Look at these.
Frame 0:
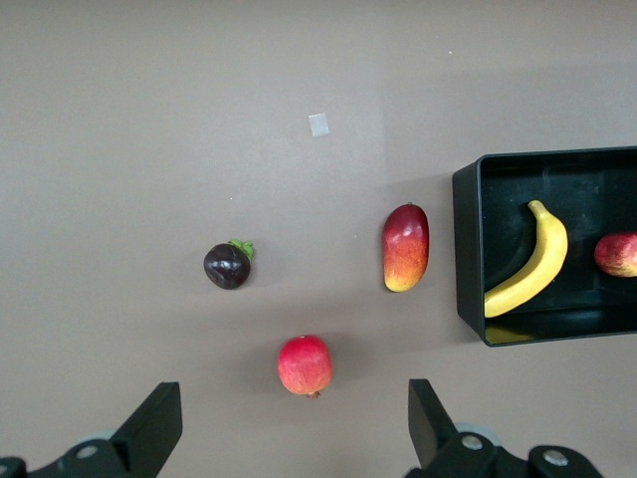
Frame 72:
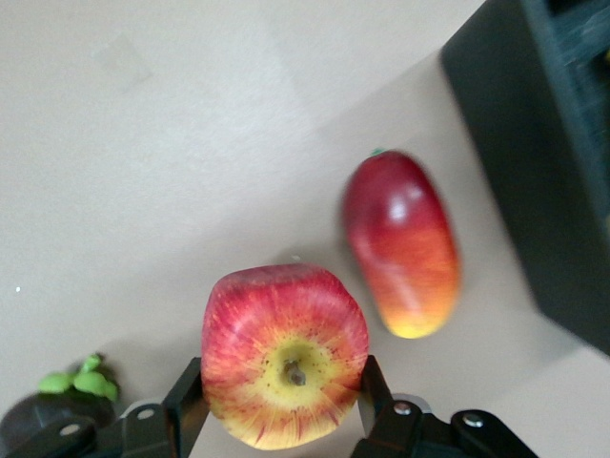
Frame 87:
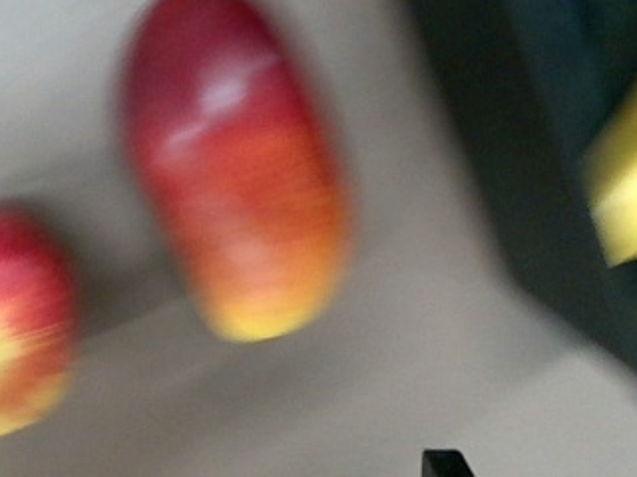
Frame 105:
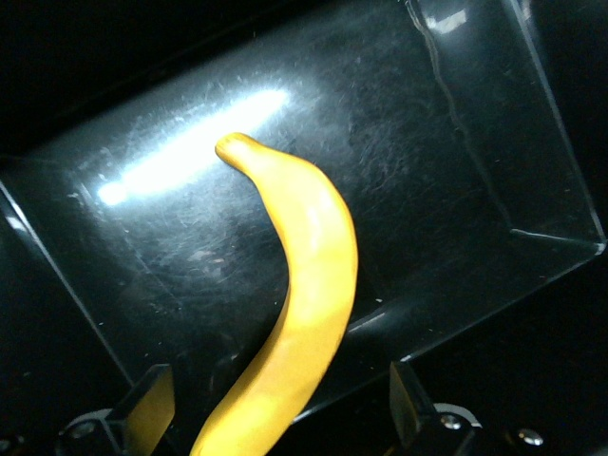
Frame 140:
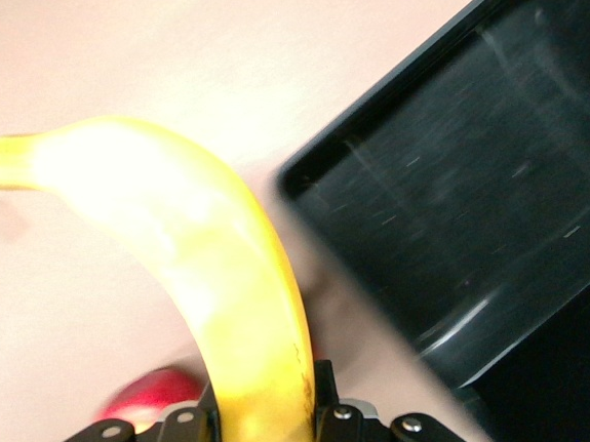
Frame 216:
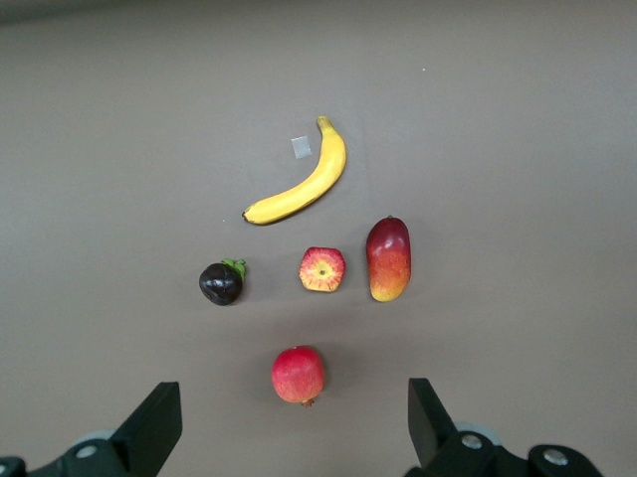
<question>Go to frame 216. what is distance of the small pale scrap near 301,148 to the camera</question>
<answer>578 millimeters</answer>
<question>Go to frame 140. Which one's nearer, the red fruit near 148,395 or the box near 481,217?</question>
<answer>the red fruit</answer>
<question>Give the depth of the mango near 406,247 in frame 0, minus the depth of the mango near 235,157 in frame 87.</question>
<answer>290 millimeters</answer>
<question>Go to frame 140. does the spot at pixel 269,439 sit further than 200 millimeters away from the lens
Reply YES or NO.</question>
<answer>NO</answer>
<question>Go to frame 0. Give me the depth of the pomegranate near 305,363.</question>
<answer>503 millimeters</answer>
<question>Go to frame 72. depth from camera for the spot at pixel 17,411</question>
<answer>212 millimeters</answer>
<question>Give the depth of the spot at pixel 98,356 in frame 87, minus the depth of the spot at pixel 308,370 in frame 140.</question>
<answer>165 millimeters</answer>
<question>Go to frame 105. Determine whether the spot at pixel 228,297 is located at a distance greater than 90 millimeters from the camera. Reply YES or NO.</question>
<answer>YES</answer>
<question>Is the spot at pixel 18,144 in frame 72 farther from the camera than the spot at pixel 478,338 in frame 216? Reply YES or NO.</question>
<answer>NO</answer>
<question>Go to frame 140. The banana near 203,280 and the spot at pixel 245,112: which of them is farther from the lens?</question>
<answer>the spot at pixel 245,112</answer>
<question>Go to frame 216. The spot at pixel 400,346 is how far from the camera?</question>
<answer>597 millimeters</answer>
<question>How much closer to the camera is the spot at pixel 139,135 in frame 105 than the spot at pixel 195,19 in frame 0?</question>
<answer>323 millimeters</answer>
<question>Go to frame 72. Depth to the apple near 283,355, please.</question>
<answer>134 millimeters</answer>
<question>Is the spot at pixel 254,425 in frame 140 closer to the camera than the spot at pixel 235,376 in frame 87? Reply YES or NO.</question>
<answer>YES</answer>
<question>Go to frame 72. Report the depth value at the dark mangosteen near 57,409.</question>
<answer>214 millimeters</answer>
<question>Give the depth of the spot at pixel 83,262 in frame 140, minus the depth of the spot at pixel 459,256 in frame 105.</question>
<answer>74 millimeters</answer>
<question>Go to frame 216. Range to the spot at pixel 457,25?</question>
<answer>563 millimeters</answer>
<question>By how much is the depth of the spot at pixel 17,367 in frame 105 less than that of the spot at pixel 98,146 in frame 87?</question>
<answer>114 millimeters</answer>
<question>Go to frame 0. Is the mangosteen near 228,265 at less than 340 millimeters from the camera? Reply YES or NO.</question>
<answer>NO</answer>
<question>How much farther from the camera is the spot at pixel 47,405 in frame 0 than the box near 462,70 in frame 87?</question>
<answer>293 millimeters</answer>
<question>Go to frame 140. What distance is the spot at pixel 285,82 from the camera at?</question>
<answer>295 millimeters</answer>
